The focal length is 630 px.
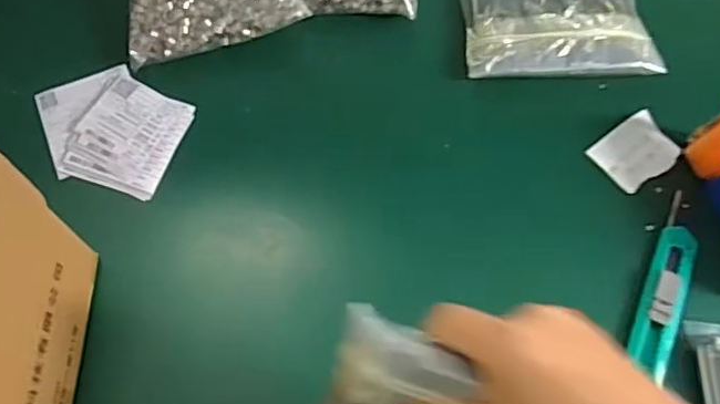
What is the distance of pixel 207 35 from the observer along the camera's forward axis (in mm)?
495

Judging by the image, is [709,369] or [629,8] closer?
[709,369]

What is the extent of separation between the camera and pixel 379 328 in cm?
30.2

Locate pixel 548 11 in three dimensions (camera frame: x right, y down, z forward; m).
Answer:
(0.152, -0.157, 0.529)

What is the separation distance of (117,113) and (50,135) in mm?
55

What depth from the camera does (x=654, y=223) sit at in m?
0.494

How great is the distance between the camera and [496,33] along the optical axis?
20.58 inches

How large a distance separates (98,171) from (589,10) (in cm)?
41.6

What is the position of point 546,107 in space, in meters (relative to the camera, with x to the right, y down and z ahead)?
(0.146, -0.077, 0.521)

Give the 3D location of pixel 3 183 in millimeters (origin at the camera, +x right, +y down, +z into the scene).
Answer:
(-172, -9, 288)

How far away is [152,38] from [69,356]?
252 mm

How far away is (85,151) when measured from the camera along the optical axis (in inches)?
18.65

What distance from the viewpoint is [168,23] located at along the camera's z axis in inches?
19.29

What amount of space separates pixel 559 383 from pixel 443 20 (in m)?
0.354

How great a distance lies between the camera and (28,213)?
0.321 m

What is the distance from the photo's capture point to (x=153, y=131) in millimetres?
483

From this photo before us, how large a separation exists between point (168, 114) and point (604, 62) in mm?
349

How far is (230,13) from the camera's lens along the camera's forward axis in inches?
19.28
